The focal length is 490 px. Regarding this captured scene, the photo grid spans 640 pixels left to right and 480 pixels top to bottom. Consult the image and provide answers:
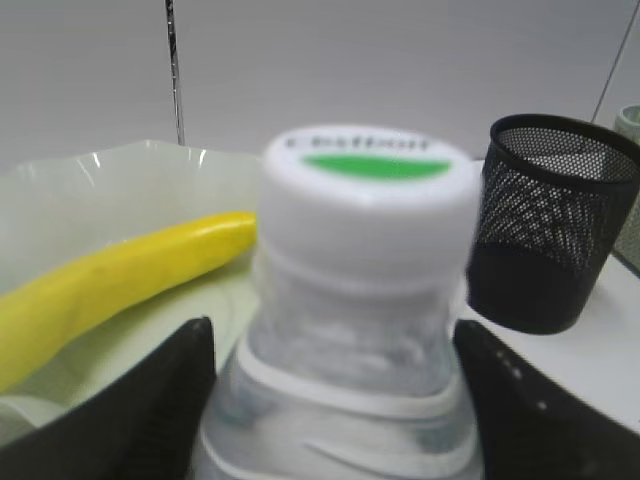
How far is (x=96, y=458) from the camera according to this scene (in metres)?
0.065

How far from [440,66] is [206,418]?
14.48 inches

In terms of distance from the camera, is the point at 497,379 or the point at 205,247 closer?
the point at 497,379

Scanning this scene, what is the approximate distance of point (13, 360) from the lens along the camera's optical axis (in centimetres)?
19.2

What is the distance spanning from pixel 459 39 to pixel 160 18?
23.1 centimetres

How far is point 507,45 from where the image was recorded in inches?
16.35

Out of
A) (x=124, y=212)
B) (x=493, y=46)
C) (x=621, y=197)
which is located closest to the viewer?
(x=621, y=197)

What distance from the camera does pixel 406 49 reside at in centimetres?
39.4

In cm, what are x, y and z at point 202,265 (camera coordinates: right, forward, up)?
(-6.7, 27.9, -2.5)

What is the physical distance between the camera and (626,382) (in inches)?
10.10

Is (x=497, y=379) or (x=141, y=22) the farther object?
(x=141, y=22)

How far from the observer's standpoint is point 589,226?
0.798 feet

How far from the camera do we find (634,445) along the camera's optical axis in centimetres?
6.9

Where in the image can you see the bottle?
[365, 200]

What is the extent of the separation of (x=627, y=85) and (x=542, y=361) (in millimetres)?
338

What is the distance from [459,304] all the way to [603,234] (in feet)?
0.284

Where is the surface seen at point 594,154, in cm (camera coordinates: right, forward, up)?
(15.5, 28.0, 3.8)

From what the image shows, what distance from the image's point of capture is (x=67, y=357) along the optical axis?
237 millimetres
